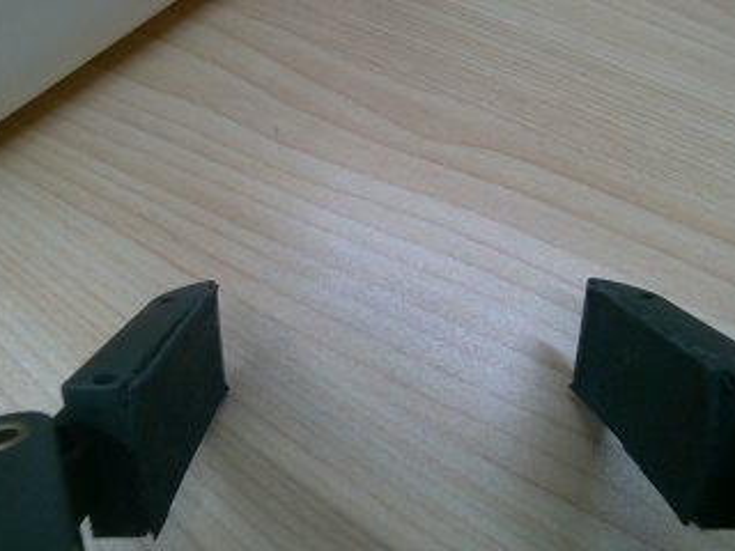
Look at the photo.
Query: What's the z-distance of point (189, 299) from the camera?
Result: About 0.081 m.
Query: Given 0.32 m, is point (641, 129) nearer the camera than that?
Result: Yes.
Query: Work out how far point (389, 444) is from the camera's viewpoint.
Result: About 0.103 m.
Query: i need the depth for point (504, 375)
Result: About 0.111 m.
